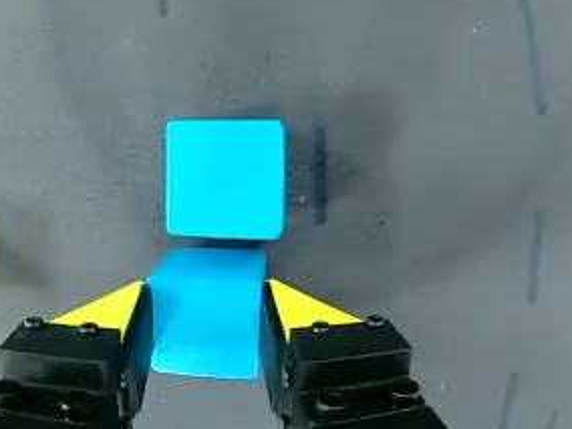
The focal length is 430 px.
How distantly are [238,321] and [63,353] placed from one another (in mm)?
45

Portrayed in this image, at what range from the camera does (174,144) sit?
4.05 inches

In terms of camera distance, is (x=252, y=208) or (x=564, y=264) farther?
(x=564, y=264)

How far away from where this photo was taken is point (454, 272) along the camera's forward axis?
140 millimetres

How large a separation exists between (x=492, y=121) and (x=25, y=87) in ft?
0.541

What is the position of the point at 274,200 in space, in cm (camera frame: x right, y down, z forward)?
(-0.3, -0.3, 10.6)

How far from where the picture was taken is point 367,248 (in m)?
0.139

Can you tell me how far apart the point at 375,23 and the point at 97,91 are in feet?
0.311

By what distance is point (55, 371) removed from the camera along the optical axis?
6.7 centimetres

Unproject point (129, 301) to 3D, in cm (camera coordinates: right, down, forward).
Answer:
(-3.4, 2.1, 9.1)

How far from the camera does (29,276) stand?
14.2 cm

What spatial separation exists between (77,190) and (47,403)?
8.9cm

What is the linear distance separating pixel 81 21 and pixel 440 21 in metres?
0.123

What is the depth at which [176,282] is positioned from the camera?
4.04 inches

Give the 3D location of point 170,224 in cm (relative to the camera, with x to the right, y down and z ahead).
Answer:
(-3.0, 0.3, 10.7)

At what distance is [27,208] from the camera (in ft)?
0.447

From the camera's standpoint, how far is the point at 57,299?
14.3 cm

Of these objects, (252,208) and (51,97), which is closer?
(252,208)

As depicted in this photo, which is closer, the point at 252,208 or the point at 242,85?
the point at 252,208

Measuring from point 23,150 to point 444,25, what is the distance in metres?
0.154

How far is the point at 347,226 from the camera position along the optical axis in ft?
0.450
